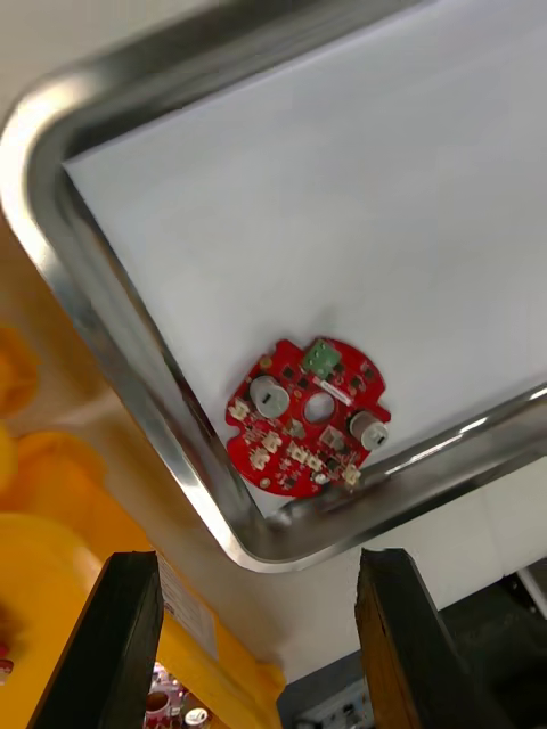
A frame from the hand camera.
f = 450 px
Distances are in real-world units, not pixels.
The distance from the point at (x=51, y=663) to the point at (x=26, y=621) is 4.4cm.
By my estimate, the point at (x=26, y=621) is 27.3cm from the camera.
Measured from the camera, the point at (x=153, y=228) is 19.2cm away.
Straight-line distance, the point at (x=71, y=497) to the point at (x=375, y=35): 23.2cm.
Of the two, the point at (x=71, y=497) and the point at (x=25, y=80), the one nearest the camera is the point at (x=25, y=80).
